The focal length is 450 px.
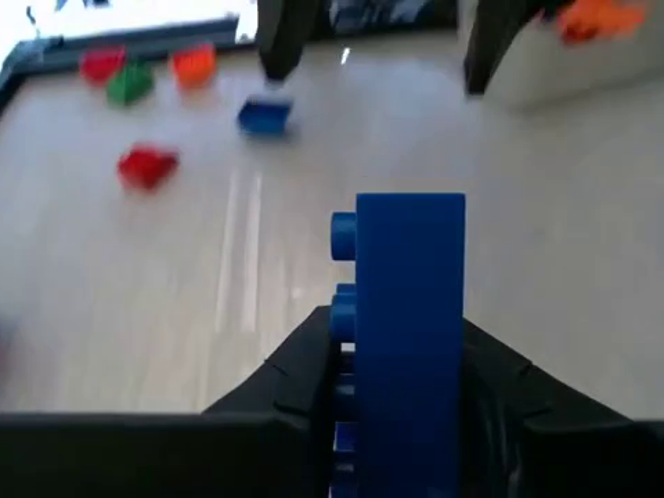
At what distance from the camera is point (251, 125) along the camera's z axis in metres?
0.419

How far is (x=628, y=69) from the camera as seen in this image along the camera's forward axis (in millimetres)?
413

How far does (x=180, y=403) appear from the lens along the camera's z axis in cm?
27.9

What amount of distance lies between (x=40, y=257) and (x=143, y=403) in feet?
0.570

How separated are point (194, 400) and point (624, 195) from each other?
0.348 metres

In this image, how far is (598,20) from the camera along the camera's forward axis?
0.383 meters

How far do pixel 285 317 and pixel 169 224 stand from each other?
140 millimetres

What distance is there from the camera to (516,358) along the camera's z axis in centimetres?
7.8

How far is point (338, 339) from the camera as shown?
8.5cm

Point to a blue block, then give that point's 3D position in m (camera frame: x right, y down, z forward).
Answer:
(408,277), at (0.013, 0.005, 0.076)

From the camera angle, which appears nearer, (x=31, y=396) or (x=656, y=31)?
(x=31, y=396)

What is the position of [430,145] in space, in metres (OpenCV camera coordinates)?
(0.088, -0.092, 0.401)

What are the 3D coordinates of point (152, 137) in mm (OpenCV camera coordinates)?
(-181, -112, 450)

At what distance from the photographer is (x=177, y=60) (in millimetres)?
493

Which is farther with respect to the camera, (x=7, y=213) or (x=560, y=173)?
(x=7, y=213)

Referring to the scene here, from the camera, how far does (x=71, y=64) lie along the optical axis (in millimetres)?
538

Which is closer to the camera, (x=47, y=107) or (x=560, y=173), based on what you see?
(x=560, y=173)

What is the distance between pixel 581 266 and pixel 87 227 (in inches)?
15.43
